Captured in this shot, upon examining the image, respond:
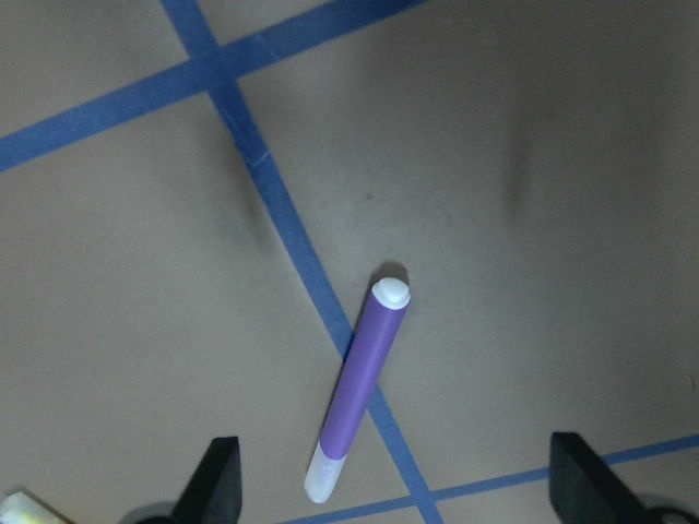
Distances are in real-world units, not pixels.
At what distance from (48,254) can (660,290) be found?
0.238 meters

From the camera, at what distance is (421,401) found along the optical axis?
0.768 ft

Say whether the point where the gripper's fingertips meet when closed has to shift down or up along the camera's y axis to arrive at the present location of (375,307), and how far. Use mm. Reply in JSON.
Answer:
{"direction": "up", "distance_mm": 41}

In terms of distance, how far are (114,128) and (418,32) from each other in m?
0.102

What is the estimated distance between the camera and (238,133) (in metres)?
0.167

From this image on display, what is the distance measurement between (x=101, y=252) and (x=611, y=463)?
0.852ft

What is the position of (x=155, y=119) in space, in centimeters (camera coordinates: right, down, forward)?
(-6.4, -4.7, 16.5)

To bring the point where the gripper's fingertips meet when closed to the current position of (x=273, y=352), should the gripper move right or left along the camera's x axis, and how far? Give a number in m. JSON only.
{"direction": "left", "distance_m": 0.046}

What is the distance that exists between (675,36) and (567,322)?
0.359ft

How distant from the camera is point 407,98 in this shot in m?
0.161

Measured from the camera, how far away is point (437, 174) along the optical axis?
174mm

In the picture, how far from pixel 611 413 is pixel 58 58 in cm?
26.4

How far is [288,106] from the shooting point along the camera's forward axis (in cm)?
16.2

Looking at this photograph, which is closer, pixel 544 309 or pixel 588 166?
pixel 588 166

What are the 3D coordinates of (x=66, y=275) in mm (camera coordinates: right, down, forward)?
(-112, 5, 198)

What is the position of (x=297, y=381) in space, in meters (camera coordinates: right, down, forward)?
(-0.025, 0.053, 0.228)

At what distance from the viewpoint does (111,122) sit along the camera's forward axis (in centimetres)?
16.6

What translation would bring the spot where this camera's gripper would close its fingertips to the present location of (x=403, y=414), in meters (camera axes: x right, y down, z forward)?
(0.012, 0.014, 0.079)

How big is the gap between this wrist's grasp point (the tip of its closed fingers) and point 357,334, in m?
0.054

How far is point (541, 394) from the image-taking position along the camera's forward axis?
0.231 meters

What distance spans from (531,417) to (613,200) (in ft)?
0.371

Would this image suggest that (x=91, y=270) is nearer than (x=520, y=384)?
Yes

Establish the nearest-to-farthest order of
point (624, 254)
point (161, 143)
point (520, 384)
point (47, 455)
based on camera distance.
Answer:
point (161, 143) < point (624, 254) < point (520, 384) < point (47, 455)

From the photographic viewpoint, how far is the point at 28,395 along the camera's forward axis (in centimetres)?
23.4

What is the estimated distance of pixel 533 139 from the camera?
167 mm

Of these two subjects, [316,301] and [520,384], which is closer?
[316,301]

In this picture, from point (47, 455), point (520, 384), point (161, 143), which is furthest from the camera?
point (47, 455)
